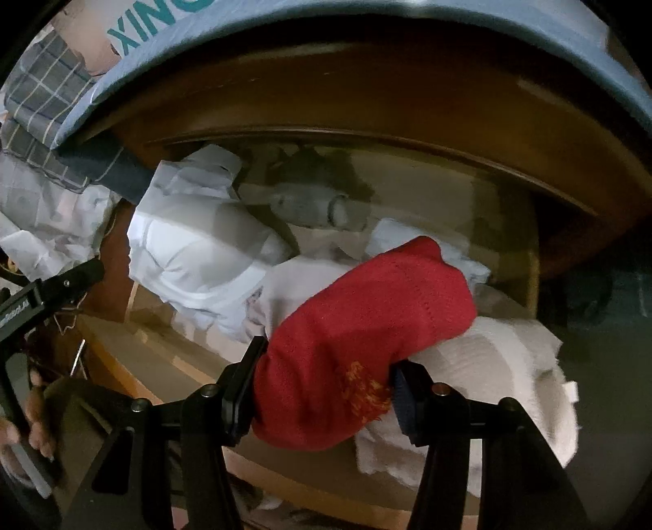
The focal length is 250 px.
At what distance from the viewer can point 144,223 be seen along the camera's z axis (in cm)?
20.5

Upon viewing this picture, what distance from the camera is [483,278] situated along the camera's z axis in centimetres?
18.1

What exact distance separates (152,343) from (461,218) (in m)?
0.331

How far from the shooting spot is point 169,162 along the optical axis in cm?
21.5

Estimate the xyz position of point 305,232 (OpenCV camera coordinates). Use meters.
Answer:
(-0.021, -0.047, 0.266)

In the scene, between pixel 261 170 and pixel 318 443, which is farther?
pixel 261 170

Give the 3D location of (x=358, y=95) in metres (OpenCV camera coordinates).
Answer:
(0.016, -0.084, 0.094)

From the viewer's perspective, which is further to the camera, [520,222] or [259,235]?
[259,235]

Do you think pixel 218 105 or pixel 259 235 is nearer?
pixel 218 105

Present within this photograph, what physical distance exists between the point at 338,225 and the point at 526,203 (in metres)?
0.185

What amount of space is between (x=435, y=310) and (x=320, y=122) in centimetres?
11.3

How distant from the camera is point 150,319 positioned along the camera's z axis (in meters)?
0.237

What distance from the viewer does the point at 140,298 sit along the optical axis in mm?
220

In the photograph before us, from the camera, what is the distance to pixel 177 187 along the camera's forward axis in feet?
0.714

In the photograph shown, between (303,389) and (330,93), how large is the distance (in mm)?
131

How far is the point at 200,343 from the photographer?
0.828ft

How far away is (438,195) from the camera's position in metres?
0.246

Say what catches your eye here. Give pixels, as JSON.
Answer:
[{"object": "beige garment", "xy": [505, 367]}]
